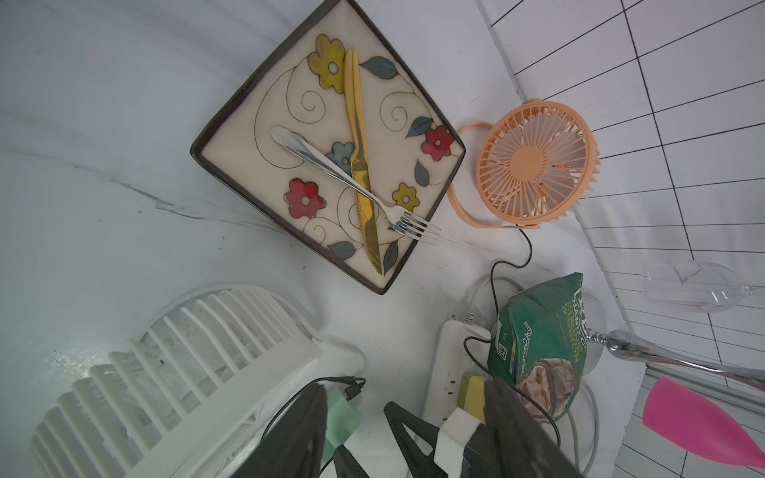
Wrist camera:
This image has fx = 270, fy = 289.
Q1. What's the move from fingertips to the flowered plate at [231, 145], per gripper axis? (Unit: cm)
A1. left: 12.9 / up: 5.2 / forward: 16.7

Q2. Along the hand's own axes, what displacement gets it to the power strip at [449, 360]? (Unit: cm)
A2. right: 7.7 / down: 19.3 / forward: 17.3

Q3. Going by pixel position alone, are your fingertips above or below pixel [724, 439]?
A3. above

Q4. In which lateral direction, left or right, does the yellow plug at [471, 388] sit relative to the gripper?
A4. right

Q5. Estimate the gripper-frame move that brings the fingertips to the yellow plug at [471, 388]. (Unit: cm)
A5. right: 9.9 / down: 20.7 / forward: 14.7

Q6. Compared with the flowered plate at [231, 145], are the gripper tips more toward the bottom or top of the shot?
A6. bottom

